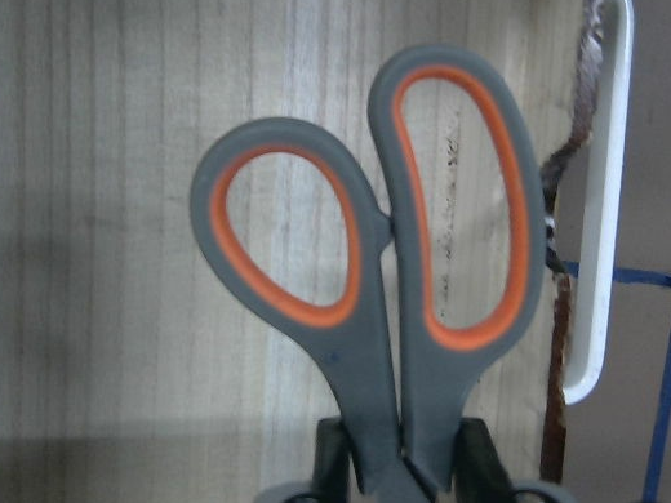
[request] The spot at pixel [256, 139] — depth?
[reply] Approximately 13.6 cm
[request] I'd like the distance from the camera to the spot at pixel [370, 155].
[reply] Approximately 24.3 cm
[request] Give me the depth of the spot at pixel [227, 45].
[reply] Approximately 22.9 cm
[request] What distance is the spot at pixel [475, 317] from the camera at?
[reply] Approximately 24.3 cm
[request] In the actual world, the spot at pixel [475, 317] is how far from the spot at pixel [439, 169]?
[reply] Approximately 6.4 cm
[request] Depth reading at the spot at pixel [439, 169]?
[reply] Approximately 25.0 cm
[request] Please give distance of the spot at pixel [370, 155] from the spot at pixel [36, 279].
[reply] Approximately 13.6 cm
[request] I'd like to know the distance between the spot at pixel [112, 7] and the spot at pixel [256, 139].
[reply] Approximately 12.5 cm
